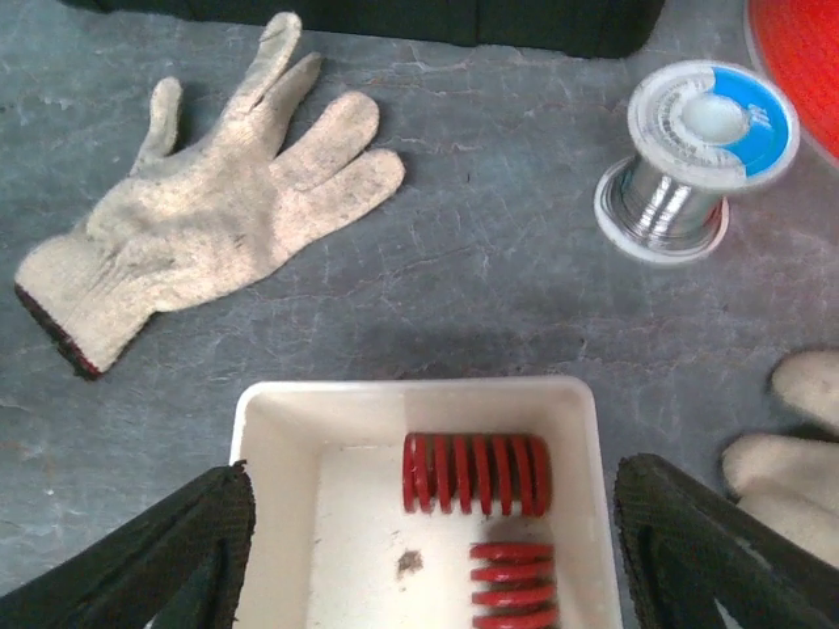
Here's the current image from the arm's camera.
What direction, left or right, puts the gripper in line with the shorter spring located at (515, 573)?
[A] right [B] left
[A]
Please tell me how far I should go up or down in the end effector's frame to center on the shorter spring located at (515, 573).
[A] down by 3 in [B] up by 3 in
[A]
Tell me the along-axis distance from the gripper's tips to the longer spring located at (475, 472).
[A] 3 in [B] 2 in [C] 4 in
[A]
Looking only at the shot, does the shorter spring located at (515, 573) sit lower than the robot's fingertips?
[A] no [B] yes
[B]
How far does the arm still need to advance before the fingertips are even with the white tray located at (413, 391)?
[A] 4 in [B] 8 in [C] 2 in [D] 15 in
[C]
